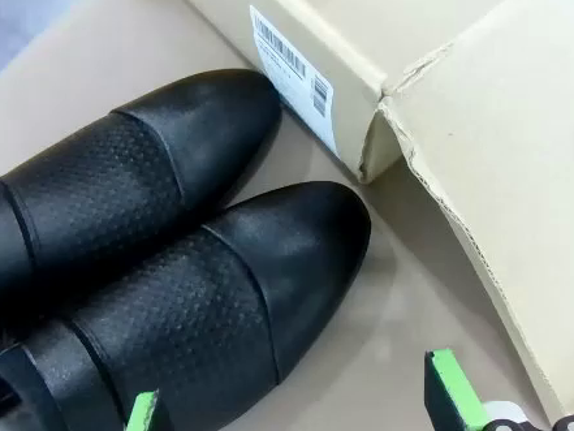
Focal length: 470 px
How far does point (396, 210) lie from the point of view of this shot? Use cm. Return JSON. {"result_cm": 25.2}
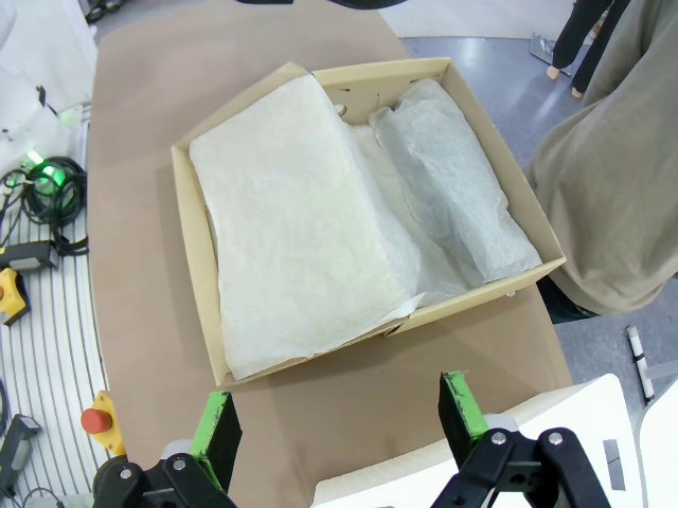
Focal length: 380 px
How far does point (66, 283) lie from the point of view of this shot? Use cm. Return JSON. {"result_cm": 58.5}
